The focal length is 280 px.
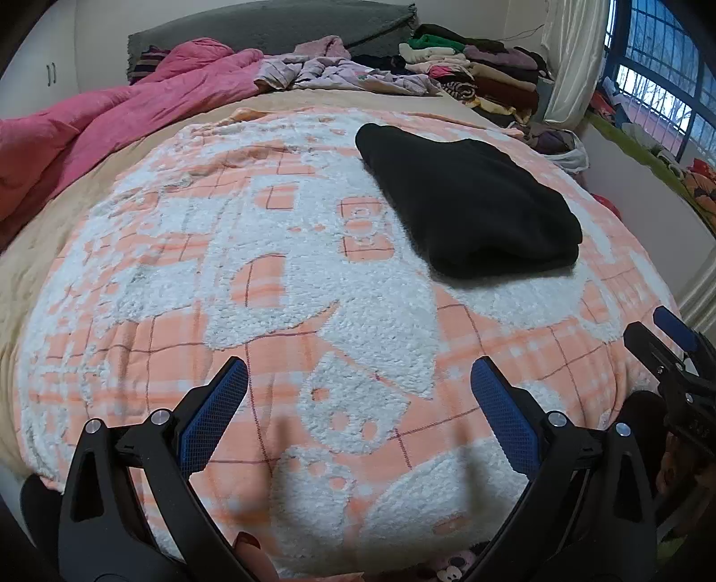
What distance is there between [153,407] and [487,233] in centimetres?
26.5

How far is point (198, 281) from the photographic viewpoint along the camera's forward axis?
196 mm

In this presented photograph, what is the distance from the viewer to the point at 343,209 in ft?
0.90

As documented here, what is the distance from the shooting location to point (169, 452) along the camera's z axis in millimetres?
50

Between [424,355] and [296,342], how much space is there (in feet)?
0.27

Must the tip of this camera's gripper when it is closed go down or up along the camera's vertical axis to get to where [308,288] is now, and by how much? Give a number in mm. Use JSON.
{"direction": "up", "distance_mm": 32}

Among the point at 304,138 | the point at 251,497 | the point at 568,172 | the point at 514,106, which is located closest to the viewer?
the point at 251,497

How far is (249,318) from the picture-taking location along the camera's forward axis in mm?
178

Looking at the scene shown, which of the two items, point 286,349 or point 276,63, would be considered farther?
point 276,63

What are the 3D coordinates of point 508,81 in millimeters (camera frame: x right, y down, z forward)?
(957, -1300, 1197)

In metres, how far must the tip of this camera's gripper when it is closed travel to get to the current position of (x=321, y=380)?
0.04

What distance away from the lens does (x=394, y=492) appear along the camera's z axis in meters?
0.12

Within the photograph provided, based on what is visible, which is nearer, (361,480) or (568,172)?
(361,480)

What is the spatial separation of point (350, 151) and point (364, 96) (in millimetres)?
520

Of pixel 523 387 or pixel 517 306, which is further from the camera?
pixel 517 306

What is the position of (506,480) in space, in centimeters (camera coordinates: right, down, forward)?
(9.3, 12.2, 12.1)

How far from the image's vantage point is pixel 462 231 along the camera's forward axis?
19.1 centimetres

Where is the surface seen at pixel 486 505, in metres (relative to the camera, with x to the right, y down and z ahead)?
(0.078, 0.133, 0.112)

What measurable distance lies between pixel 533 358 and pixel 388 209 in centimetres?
20.2

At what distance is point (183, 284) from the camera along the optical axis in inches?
7.54

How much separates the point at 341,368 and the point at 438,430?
7.2 cm

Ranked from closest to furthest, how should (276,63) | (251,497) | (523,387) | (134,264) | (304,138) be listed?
(251,497) < (523,387) < (134,264) < (304,138) < (276,63)

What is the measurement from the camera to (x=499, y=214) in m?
0.20

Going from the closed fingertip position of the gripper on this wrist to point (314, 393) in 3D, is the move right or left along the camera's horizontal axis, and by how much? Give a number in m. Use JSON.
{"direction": "left", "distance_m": 0.025}

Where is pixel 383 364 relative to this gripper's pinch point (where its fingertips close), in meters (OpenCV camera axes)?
(0.016, 0.015, 0.038)

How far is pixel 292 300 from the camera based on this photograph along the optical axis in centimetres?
19.2

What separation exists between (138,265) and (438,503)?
0.970 feet
